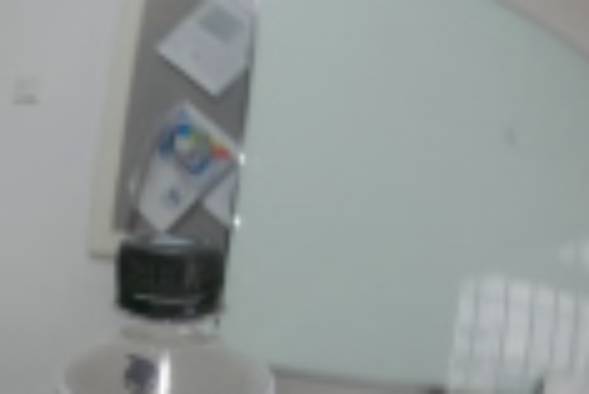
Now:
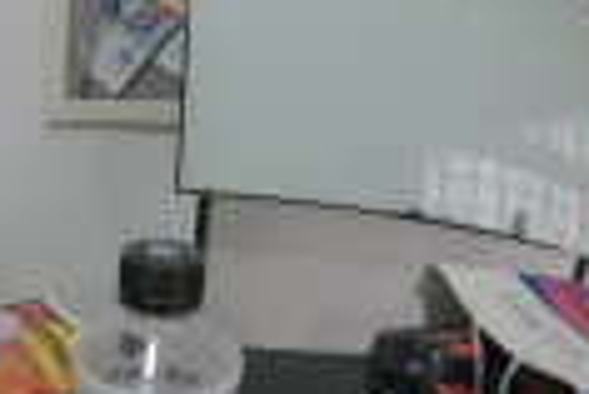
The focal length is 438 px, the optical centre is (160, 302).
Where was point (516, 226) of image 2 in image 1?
[536, 388]
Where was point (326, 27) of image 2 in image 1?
[372, 195]
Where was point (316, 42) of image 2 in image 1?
[361, 212]
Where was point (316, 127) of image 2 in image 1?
[351, 302]
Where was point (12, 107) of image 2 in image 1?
[59, 229]
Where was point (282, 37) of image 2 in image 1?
[327, 206]
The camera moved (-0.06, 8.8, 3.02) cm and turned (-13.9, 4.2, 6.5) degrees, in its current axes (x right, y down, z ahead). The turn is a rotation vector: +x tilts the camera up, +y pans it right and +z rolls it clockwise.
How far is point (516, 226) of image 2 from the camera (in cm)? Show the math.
In image 1: (536, 388)
Lens distortion: too large to triangulate
Depth ≈ 63.9 cm
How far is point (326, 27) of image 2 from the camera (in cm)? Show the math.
In image 1: (372, 195)
Lens distortion: too large to triangulate
Depth ≈ 58.3 cm
